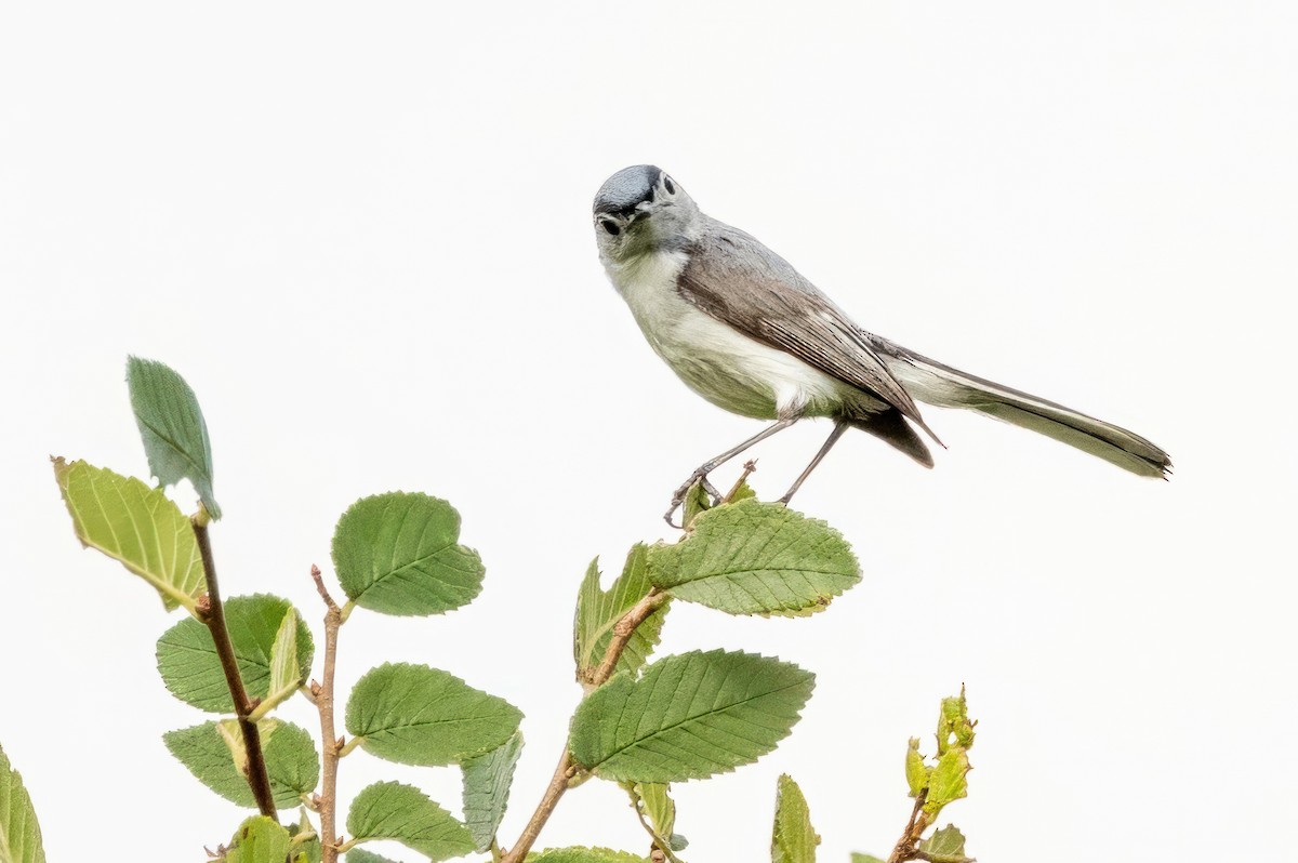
Q1. how big is the green leaf located at column 688, row 715 lengthwise
A1. around 4.3cm

Q2. will need to grip the brown twig located at column 232, row 671, how wide is it
A2. around 0.2cm

Q3. The green leaf located at column 688, row 715 width?
A3. around 2.1cm

Q4. What's the depth to the brown twig located at column 232, row 671?
A4. around 31.4cm

Q5. How much distance separates the camera from the green leaf located at column 688, row 715?
A5. around 34.3cm

